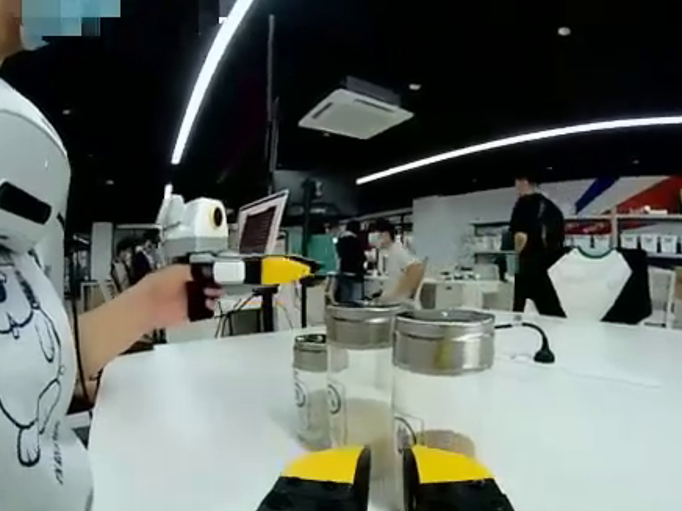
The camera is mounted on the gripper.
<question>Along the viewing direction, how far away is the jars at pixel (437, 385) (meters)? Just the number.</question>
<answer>0.15</answer>
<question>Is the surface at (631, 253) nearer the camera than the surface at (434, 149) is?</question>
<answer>yep</answer>
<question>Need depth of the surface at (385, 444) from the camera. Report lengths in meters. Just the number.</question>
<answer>0.19</answer>
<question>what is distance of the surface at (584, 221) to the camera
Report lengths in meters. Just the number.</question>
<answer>4.06</answer>
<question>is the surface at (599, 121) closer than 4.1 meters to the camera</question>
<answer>yep</answer>
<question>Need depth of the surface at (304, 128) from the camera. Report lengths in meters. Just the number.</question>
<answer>3.99</answer>
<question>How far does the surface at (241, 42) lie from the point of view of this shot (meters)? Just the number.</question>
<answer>2.33</answer>
